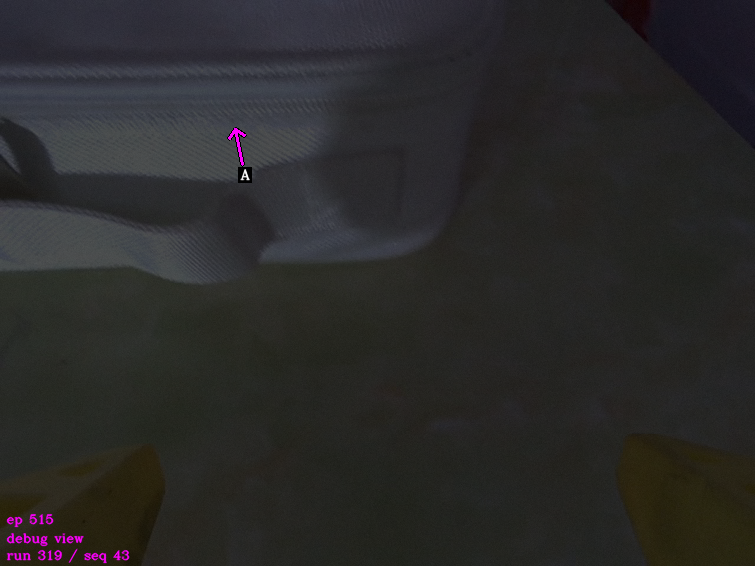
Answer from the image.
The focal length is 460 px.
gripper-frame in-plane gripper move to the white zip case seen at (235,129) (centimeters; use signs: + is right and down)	-4.2, -5.7
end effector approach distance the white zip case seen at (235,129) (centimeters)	6.5
